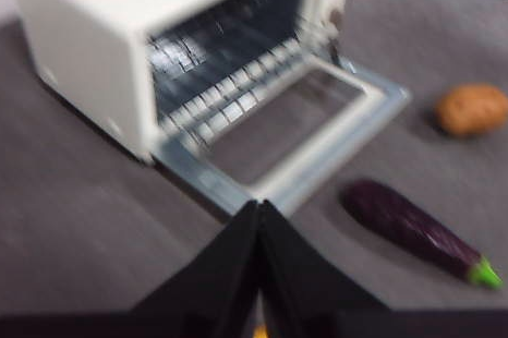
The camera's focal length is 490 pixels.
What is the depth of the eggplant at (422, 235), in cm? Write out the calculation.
Actual size ≈ 4.1 cm
Opposite edges: (413, 253), (433, 218)
Size in the image = √((433 − 413)² + (253 − 218)²) = 40 px
Depth = focal length × actual size ÷ size in the image = 490 × 4.1 ÷ 40 = 50.2 cm
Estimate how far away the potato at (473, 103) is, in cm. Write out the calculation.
Actual size ≈ 6.1 cm
Opposite edges: (470, 84), (478, 133)
Size in the image = √((478 − 470)² + (133 − 84)²) = 50 px
Depth = focal length × actual size ÷ size in the image = 490 × 6.1 ÷ 50 = 59.8 cm
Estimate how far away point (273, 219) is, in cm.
11.6
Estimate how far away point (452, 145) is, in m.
0.63
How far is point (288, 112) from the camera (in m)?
0.65
